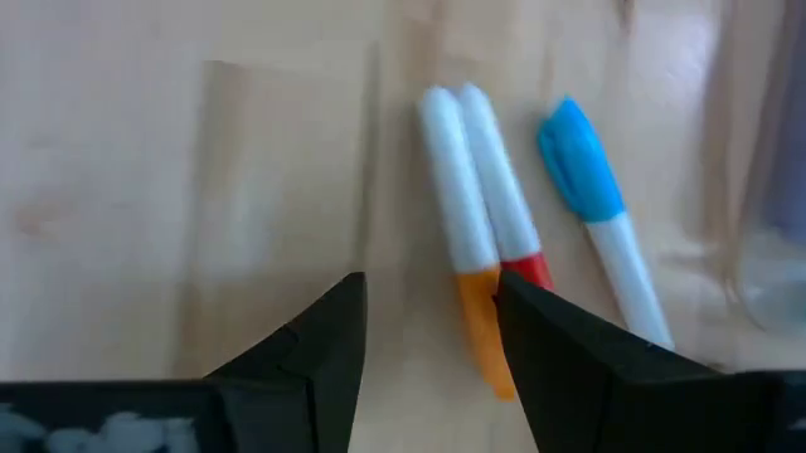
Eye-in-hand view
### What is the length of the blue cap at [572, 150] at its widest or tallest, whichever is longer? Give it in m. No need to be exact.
0.04 metres.

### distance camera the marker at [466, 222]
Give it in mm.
114 millimetres.

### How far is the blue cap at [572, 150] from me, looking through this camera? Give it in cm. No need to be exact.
12 centimetres.

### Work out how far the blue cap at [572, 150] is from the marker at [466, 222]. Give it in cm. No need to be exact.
4 centimetres.

